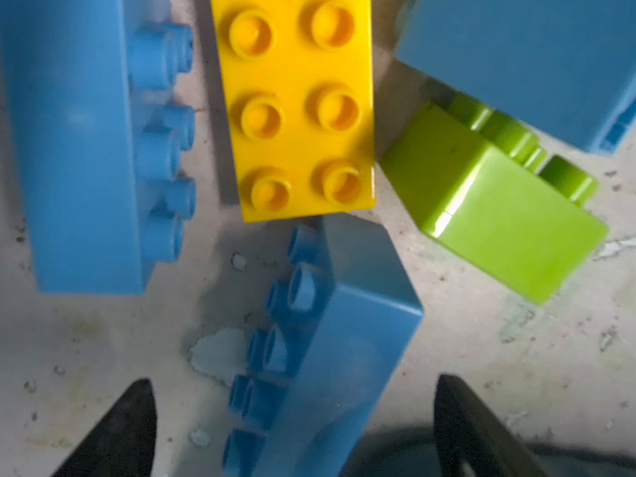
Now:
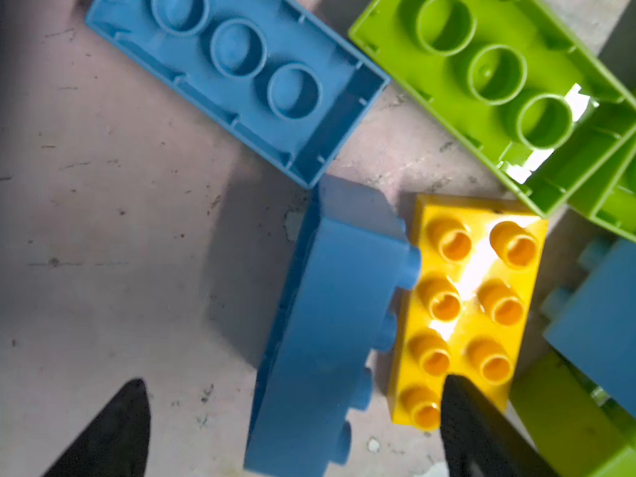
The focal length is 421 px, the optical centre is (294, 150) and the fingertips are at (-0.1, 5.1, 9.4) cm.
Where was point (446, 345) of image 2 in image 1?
[275, 97]
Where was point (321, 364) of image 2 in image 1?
[71, 112]
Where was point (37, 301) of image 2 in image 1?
out of view
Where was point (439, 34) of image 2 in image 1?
out of view
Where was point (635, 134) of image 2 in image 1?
out of view
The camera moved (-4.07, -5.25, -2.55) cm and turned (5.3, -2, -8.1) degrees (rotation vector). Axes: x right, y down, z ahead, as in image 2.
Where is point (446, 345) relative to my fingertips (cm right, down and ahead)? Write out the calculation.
Match in image 1: (275, 97)
Lens distortion: small
Without the rotation = (275, 97) rotated by (-5.3, 2, 8.1) degrees = (295, 135)
Shift in y = 135 − 345 = -210 px
Pixels from centre = 135 − 150 = -15 px
Depth = (focal length × move down − pixels from centre × move ahead) ÷ shift = (421 × (-5.25) − (-15) × (-2.55)) ÷ (-210) = (-2210.25 − 38.25) ÷ (-210) = -2248.5 ÷ (-210) = 10.7 cm
Right of the camera ≈ 3.9 cm
Down from the camera ≈ 4.6 cm
From the fingertips = (right, down, depth) − fingertips = (3.9, 4.6, 10.7) − (-0.1, 5.1, 9.4) = (4.0, -0.5, 1.3) cm
Between the fingers? maybe
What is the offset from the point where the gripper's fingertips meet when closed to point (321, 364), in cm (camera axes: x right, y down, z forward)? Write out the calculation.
Match in image 1: (71, 112)
Lens distortion: small
Without the rotation = (71, 112) rotated by (-5.3, 2, 8.1) degrees = (96, 122)
Shift in y = 122 − 364 = -242 px
Pixels from centre = 122 − 150 = -28 px
Depth = (focal length × move down − pixels from centre × move ahead) ÷ shift = (421 × (-5.25) − (-28) × (-2.55)) ÷ (-242) = (-2210.25 − 71.4) ÷ (-242) = -2281.65 ÷ (-242) = 9.4 cm
Right of the camera ≈ 0.6 cm
Down from the camera ≈ 4.4 cm
From the fingertips = (right, down, depth) − fingertips = (0.6, 4.4, 9.4) − (-0.1, 5.1, 9.4) = (0.7, -0.7, 0.0) cm
Between the fingers? yes
